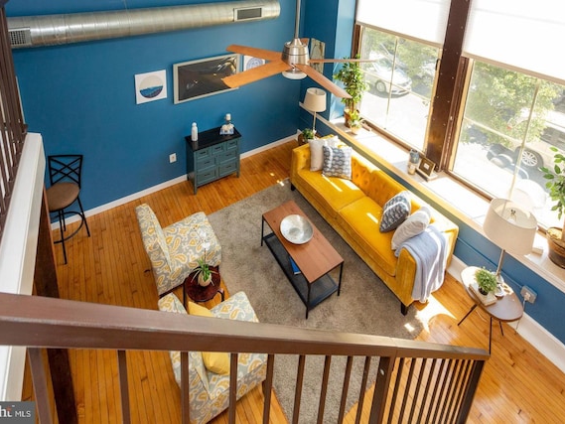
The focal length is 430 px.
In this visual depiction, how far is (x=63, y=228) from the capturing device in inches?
217

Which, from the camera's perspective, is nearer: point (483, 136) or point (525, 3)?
point (525, 3)

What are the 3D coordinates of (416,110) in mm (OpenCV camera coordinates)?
(1798, -1358, 5705)

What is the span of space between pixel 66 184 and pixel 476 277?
474cm

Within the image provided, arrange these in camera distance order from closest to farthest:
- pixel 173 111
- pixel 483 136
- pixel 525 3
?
pixel 525 3, pixel 483 136, pixel 173 111

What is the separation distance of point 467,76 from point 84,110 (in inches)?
177

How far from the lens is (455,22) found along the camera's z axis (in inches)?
186

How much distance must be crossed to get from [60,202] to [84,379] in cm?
209

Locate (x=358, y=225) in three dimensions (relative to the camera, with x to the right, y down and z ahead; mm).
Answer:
(925, 168, 5145)

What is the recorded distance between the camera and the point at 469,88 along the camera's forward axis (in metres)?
4.90

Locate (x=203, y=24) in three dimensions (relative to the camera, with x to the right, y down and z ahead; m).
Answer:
(-0.99, -2.35, 5.33)

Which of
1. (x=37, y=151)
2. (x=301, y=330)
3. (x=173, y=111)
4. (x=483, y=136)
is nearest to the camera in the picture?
(x=301, y=330)

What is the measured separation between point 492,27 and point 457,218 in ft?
6.78

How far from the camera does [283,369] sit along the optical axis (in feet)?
13.2

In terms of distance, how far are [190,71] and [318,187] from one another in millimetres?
2317

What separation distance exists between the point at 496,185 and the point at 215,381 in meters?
3.76

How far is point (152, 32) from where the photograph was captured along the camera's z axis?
5002mm

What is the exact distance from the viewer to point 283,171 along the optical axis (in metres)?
6.95

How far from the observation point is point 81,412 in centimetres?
363

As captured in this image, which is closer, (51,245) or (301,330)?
(301,330)

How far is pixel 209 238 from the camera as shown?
4894 millimetres

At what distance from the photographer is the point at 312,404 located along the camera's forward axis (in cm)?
377

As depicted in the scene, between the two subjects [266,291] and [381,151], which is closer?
[266,291]
